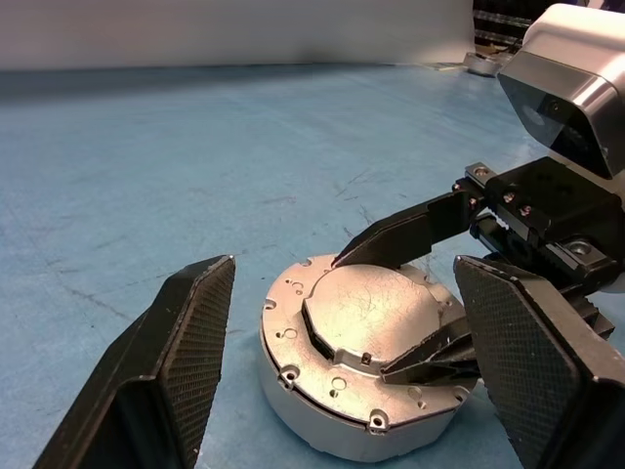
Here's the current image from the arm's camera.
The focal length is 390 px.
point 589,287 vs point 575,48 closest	point 575,48
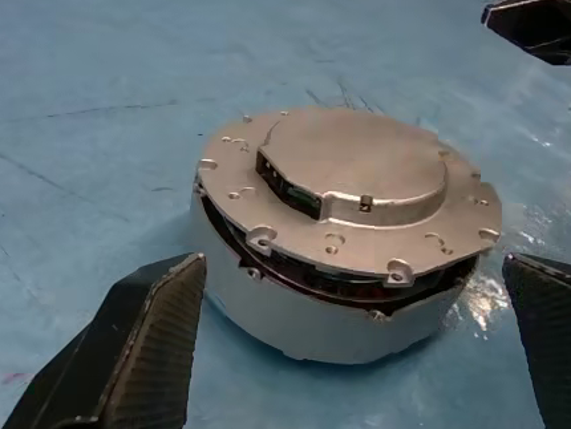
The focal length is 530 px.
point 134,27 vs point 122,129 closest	point 122,129
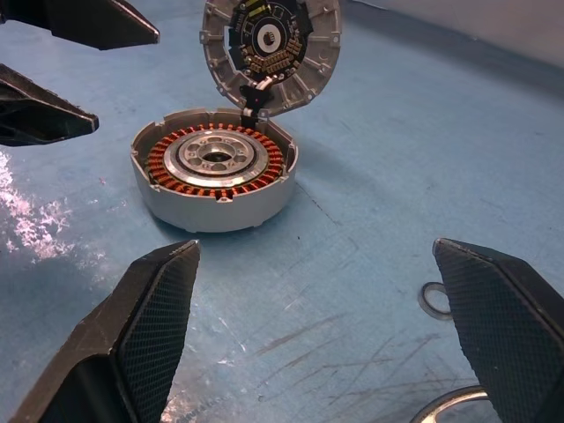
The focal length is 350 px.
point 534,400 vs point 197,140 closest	point 534,400
